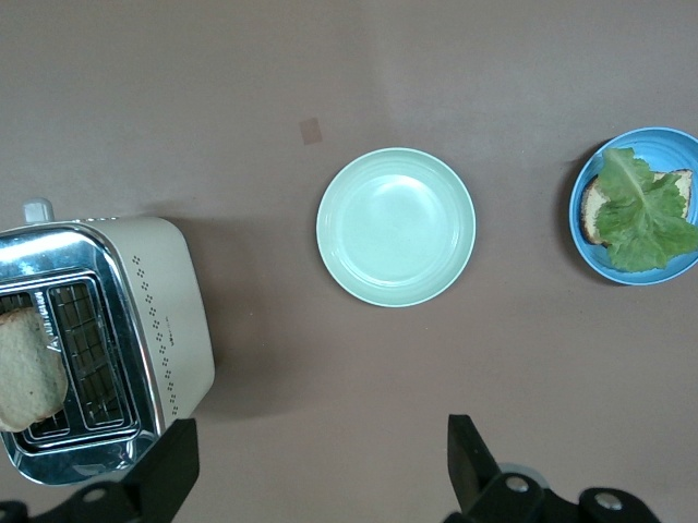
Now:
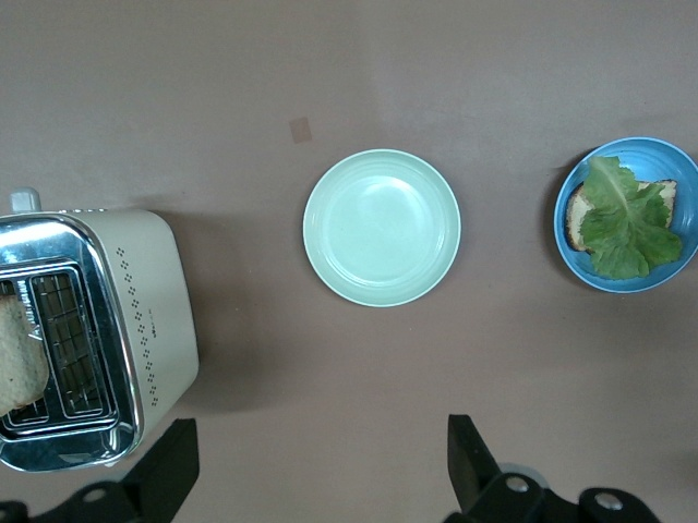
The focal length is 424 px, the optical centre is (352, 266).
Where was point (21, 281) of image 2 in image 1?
[38, 293]
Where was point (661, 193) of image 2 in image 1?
[677, 183]
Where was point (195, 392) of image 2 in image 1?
[211, 399]
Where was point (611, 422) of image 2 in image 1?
[632, 416]
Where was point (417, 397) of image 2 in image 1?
[435, 397]
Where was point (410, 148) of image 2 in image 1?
[422, 146]
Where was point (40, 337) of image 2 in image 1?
[59, 348]
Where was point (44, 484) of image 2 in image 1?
[62, 496]
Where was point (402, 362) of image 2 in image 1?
[420, 362]
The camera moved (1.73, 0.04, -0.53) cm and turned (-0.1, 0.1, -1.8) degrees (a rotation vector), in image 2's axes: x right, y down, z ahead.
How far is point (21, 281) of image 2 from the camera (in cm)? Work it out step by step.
Match in image 1: (38, 293)
Lens distortion: small
Without the rotation = (38, 293) rotated by (0.1, -0.1, 1.8) degrees = (36, 282)
Disparity in x = 36 - 21 = 15 px
Pixels from centre = 36 - 352 = -316 px
Depth = (focal length * move right - pixels from centre * move ahead) / disparity = (424 * 1.73 - (-316) * (-0.53)) / 15 = (733.52 - 167.48) / 15 = 566.04 / 15 = 37.7 cm
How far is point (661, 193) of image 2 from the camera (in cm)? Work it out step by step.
Match in image 1: (677, 183)
Lens distortion: small
Without the rotation = (677, 183) rotated by (0.1, -0.1, 1.8) degrees = (678, 193)
Disparity in x = 678 - 661 = 17 px
Pixels from centre = 678 - 352 = 326 px
Depth = (focal length * move right - pixels from centre * move ahead) / disparity = (424 * 1.73 - 326 * (-0.53)) / 17 = (733.52 - (-172.78)) / 17 = 906.3 / 17 = 53.3 cm
